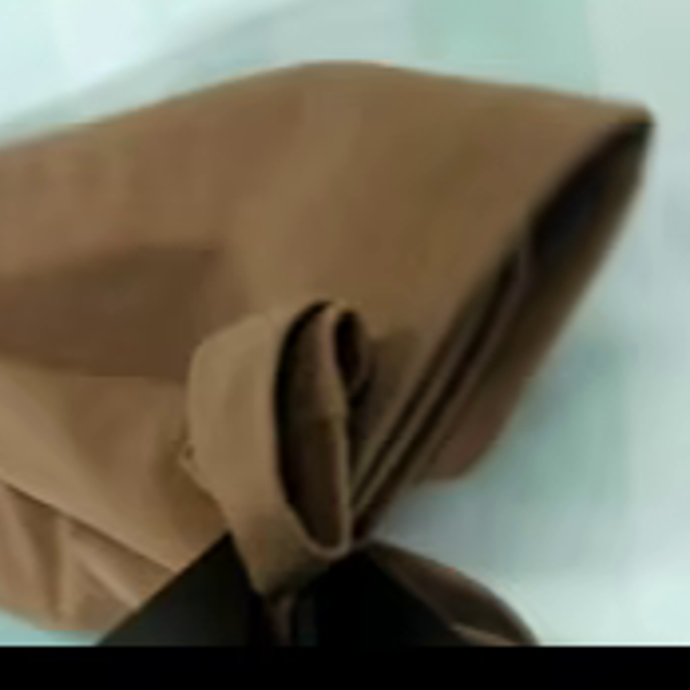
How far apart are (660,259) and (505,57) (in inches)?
2.12

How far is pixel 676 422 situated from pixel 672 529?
24mm

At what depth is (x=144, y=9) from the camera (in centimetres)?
25.2

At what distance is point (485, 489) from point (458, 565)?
2.3 cm

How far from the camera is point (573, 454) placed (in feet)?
0.692

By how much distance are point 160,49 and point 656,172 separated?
0.139 metres

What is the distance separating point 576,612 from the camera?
221 millimetres

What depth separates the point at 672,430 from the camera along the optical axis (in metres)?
0.196

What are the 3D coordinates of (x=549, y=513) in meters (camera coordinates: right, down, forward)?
(0.048, 0.040, 0.218)

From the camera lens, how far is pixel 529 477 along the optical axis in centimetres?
21.9

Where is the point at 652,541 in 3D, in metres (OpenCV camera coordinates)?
(0.067, 0.043, 0.205)

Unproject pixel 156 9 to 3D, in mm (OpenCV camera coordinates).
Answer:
(-52, -93, 249)

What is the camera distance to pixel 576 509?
21.4cm

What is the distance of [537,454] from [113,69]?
0.531ft

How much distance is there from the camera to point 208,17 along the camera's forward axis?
24.1 cm

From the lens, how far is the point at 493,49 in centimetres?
20.0

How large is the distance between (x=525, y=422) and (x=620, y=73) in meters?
0.078

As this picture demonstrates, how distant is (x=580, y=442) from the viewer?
20.9 cm
